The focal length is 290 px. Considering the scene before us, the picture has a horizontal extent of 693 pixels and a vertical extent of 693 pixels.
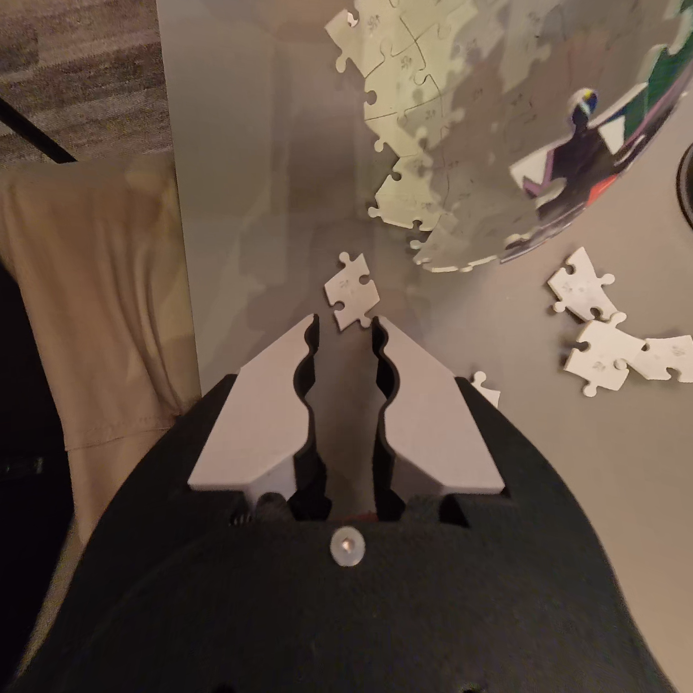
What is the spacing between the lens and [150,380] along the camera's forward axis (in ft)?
0.57

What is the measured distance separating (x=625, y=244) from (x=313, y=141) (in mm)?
183

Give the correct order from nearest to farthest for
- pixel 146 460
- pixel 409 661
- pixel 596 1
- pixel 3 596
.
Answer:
1. pixel 409 661
2. pixel 146 460
3. pixel 596 1
4. pixel 3 596

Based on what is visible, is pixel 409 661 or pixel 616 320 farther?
pixel 616 320

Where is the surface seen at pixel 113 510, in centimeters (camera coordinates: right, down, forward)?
(-4.6, 3.3, 5.8)

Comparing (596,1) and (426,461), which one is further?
(596,1)

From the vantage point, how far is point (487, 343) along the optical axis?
152 mm

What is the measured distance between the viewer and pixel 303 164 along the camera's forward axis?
0.564 feet

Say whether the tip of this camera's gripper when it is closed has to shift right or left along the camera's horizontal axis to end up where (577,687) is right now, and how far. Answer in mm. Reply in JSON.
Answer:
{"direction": "right", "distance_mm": 29}

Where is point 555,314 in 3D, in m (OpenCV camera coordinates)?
(0.109, -0.017, 0.152)

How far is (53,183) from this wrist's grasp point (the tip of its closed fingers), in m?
0.20

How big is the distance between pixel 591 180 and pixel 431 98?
11.8 cm

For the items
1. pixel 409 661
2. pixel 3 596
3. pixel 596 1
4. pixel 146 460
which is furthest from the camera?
pixel 3 596

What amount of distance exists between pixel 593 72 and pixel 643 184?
0.302 ft

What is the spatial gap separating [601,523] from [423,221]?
0.562 feet

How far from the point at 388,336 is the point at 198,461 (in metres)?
0.07

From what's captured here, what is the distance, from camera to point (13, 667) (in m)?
0.14

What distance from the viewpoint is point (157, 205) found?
7.24 inches

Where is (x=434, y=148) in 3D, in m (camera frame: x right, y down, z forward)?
(0.048, -0.108, 0.159)

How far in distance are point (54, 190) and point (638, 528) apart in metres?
0.37

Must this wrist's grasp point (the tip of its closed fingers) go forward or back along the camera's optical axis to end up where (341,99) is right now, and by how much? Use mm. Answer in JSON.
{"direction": "forward", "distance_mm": 25}

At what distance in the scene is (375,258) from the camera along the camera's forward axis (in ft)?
0.53

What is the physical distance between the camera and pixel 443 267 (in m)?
0.13

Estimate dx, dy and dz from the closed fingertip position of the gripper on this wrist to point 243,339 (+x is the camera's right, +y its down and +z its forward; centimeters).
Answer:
(-5.6, 1.1, 0.5)

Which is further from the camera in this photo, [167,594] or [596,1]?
[596,1]

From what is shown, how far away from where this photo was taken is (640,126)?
0.06m

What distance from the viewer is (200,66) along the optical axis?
18.5 centimetres
